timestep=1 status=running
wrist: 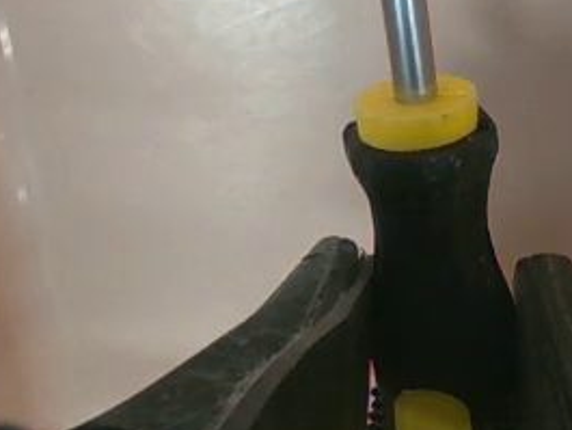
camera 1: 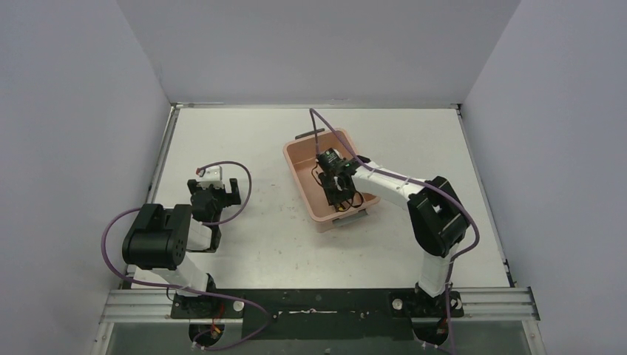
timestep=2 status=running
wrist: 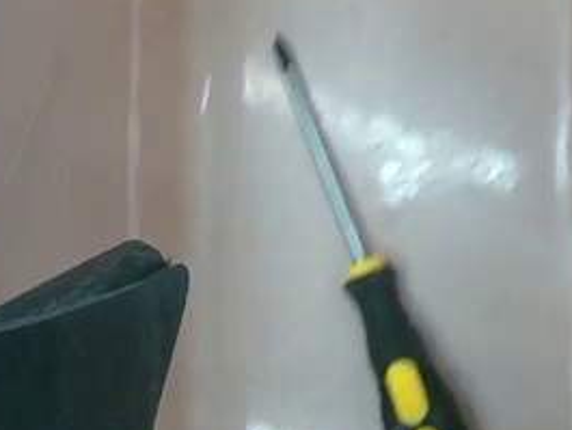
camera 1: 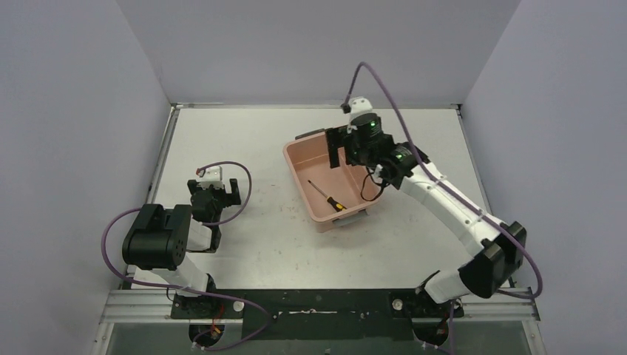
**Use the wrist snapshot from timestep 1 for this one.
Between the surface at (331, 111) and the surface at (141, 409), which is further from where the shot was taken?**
surface at (331, 111)

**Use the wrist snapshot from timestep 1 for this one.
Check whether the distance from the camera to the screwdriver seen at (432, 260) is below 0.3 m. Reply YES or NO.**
YES.

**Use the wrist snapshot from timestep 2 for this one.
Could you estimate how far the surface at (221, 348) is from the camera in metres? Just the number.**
0.396

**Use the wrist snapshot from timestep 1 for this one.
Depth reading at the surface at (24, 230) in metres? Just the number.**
0.188

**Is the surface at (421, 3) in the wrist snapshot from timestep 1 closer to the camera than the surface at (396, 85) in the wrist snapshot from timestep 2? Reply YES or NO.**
YES.

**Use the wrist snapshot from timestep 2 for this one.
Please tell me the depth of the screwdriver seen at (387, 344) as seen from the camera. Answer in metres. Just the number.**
0.365

